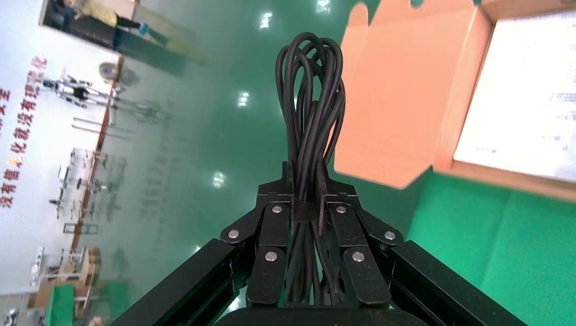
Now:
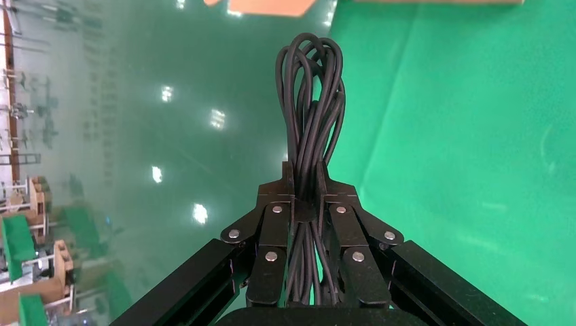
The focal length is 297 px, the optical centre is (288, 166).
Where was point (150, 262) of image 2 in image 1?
out of view
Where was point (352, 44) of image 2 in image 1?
[445, 210]
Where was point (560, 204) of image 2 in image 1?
out of view
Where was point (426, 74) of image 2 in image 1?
[524, 253]
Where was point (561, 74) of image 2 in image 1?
out of view
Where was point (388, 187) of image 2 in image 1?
out of view
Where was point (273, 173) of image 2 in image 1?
hidden
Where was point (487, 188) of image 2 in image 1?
out of view
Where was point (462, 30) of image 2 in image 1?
[560, 222]
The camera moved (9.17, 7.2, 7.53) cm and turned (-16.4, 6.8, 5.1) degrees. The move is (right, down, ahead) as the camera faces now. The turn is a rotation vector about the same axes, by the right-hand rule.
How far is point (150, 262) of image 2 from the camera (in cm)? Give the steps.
Same point in image 1: out of view, so can't triangulate
Depth ≈ 78.7 cm
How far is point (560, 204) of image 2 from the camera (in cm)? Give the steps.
Same point in image 1: out of view, so can't triangulate
Depth ≈ 25.5 cm
